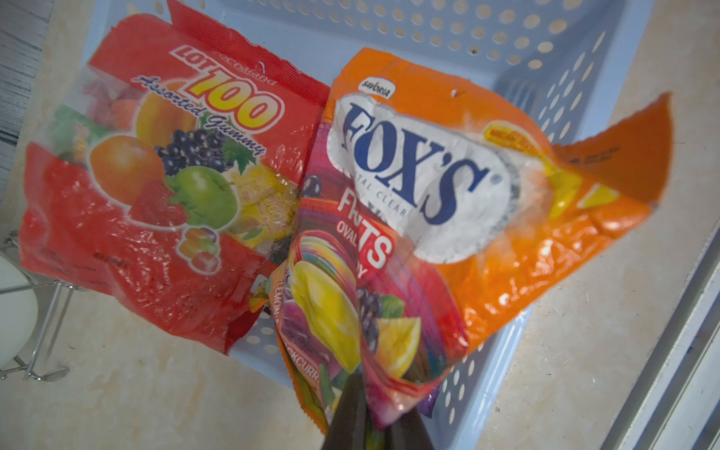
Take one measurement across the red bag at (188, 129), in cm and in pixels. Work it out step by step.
Physical size: about 16.2 cm
Opposite edges: (114, 295), (233, 30)
Apparent size = sqrt((233 - 114)^2 + (295 - 30)^2) = 290 px
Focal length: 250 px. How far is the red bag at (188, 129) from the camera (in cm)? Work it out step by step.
Distance = focal length * physical size / apparent size = 250 * 16.2 / 290 = 14.0 cm
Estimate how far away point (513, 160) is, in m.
0.061
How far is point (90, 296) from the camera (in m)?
0.284
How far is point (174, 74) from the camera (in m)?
0.139
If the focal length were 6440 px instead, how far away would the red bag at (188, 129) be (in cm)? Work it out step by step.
Distance = focal length * physical size / apparent size = 6440 * 16.2 / 290 = 359.8 cm
